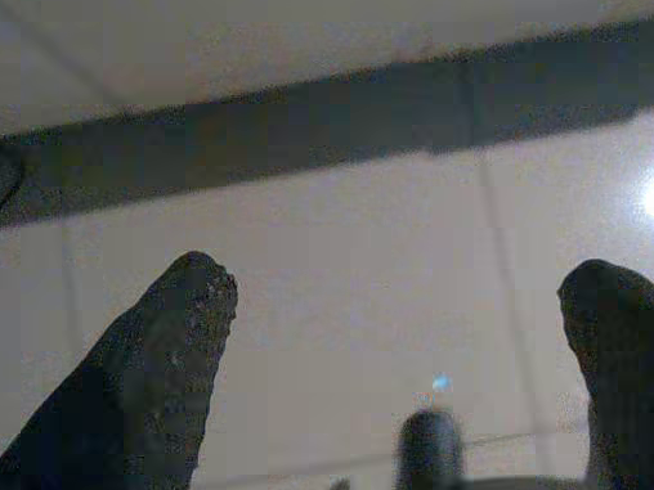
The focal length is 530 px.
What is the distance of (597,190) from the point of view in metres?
0.649

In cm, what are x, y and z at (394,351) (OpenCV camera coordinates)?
(8.4, 13.3, 64.2)

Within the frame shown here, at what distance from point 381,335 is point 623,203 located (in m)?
0.353

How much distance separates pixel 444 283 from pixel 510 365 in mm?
128

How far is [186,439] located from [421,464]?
0.610 meters

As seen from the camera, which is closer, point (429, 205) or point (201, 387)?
point (201, 387)

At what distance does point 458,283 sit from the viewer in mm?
649

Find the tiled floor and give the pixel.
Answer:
(326, 288)

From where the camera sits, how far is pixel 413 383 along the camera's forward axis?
63.3cm

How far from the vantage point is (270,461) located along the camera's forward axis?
635 millimetres

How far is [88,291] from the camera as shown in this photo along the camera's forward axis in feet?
2.274

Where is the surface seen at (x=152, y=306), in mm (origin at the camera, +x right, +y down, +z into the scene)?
(-26, 9, 80)

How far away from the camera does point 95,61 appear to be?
0.495 meters

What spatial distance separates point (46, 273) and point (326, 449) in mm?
431

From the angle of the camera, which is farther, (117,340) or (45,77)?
(45,77)

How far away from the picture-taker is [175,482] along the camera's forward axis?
77 mm

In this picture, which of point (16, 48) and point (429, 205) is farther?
point (429, 205)

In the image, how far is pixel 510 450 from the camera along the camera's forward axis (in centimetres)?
60.9
